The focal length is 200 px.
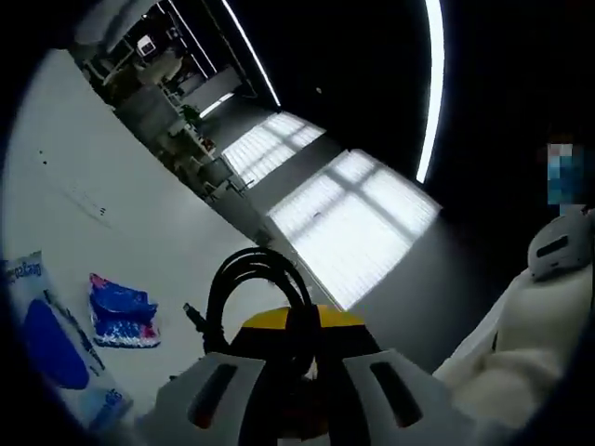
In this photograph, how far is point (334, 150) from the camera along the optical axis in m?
3.099

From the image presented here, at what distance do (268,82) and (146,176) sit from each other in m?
4.082

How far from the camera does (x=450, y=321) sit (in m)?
1.483

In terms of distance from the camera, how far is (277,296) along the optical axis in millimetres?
1042

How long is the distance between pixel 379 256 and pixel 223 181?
96.26 inches

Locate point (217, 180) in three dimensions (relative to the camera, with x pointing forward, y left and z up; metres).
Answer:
(2.728, 1.308, 0.609)

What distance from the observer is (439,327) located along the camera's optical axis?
150.4cm

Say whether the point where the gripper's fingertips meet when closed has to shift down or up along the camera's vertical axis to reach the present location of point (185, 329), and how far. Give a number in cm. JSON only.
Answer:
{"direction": "down", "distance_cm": 17.1}

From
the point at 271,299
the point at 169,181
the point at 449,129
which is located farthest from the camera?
the point at 449,129

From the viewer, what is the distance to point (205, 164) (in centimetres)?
269.5

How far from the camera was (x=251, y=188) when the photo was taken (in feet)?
10.539

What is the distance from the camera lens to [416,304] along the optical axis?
1.732 metres

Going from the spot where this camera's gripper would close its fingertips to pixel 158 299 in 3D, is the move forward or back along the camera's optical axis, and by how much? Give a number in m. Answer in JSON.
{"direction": "forward", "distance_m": 0.167}

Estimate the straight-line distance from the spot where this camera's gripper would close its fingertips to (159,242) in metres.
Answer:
0.484

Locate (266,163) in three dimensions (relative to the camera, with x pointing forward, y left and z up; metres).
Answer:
(3.535, 0.698, 1.087)

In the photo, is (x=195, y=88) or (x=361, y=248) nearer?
(x=361, y=248)

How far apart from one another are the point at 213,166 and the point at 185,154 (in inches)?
32.71

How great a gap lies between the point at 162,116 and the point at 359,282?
98.17 inches

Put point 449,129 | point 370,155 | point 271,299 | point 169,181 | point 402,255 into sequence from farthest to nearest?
point 370,155
point 402,255
point 449,129
point 271,299
point 169,181

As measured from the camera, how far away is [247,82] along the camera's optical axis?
175.67 inches

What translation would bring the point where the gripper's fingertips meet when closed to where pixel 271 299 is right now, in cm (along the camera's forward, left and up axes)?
(80.9, 15.8, -34.9)

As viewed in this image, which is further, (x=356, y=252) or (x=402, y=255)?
(x=356, y=252)

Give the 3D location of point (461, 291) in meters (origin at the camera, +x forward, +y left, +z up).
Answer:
(1.583, -1.798, -0.801)

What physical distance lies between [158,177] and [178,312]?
61.1 centimetres

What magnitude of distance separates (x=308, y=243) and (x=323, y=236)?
226mm

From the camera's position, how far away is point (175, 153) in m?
3.088

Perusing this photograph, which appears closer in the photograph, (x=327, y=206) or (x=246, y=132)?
(x=327, y=206)
